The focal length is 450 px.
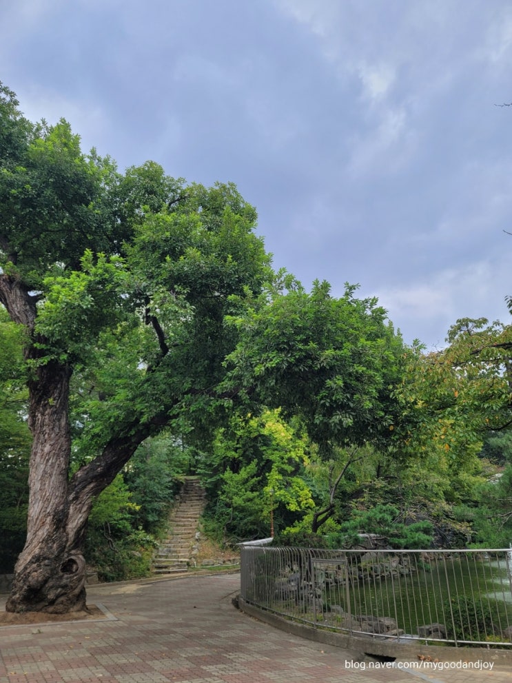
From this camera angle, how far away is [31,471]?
10016 millimetres

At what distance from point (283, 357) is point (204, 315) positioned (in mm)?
3417

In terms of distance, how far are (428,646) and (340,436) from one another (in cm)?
325

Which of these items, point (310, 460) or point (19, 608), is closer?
point (19, 608)

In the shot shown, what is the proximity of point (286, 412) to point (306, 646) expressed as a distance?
408 centimetres

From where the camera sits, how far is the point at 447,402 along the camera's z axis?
741 cm

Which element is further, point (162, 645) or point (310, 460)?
point (310, 460)

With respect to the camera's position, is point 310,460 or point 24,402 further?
point 310,460

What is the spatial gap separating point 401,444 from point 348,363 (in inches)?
73.0

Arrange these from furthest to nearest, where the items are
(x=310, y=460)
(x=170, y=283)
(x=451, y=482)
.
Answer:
(x=451, y=482), (x=310, y=460), (x=170, y=283)

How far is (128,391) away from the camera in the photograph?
988cm

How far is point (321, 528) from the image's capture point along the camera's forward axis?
19.9m

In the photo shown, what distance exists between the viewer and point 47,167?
10.2m

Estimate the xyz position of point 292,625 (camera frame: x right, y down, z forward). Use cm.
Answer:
(64, 500, 800)

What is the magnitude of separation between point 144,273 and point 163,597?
882 centimetres

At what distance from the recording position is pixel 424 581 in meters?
6.77

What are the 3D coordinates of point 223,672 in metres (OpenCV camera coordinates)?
(-0.39, 4.00, 5.50)

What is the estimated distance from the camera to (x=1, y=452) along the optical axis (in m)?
13.1

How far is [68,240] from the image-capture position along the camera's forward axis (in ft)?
37.6

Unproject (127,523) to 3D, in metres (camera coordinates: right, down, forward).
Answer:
(-4.91, 6.97, 17.42)

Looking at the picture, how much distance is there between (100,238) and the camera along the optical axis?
37.0ft

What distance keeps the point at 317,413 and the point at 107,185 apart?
7911mm

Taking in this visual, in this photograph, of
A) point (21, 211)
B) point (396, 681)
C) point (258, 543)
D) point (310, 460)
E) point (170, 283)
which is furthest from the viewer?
point (310, 460)
